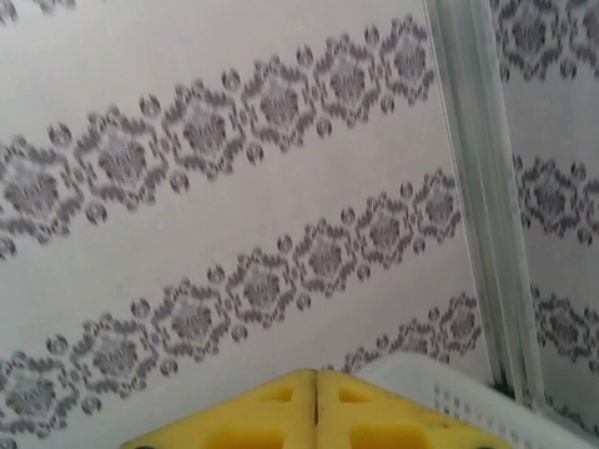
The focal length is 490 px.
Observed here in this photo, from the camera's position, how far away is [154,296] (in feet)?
1.209

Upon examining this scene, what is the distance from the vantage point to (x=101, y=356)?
364 mm

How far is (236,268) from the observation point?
388mm

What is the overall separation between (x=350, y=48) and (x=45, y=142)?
22.8cm

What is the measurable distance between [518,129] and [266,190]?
0.215m

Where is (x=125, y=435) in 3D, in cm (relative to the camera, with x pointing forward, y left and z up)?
(38.6, 13.4, -16.3)

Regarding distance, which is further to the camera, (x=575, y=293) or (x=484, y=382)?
(x=484, y=382)

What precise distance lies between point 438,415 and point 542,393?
0.512 meters

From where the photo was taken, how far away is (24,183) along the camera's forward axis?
31.8cm

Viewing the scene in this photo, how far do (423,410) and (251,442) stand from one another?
0.086 feet

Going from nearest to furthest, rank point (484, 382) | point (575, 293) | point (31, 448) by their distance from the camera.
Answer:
1. point (31, 448)
2. point (575, 293)
3. point (484, 382)

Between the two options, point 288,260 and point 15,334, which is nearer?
point 15,334

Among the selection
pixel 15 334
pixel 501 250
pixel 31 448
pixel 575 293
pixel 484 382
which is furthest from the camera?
pixel 484 382

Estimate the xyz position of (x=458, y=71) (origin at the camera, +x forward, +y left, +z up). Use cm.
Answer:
(39.6, -13.1, 12.6)

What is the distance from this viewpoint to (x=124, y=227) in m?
0.348

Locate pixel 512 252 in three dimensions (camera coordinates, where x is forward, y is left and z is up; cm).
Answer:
(45.3, -19.9, -2.6)

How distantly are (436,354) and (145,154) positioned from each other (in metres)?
0.339

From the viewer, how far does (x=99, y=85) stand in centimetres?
32.0

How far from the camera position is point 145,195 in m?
0.348

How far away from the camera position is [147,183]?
13.67 inches

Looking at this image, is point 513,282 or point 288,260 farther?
point 513,282

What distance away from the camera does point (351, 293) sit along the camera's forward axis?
435 millimetres

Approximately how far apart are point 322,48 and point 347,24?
0.028m
